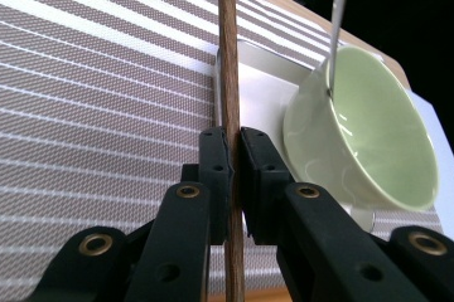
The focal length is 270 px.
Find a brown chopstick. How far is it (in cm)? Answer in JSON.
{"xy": [228, 69], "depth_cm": 10.6}
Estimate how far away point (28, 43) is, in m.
0.147
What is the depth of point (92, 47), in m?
0.166
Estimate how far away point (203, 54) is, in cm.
21.4
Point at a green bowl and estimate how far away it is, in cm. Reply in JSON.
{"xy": [373, 126], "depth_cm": 23.7}
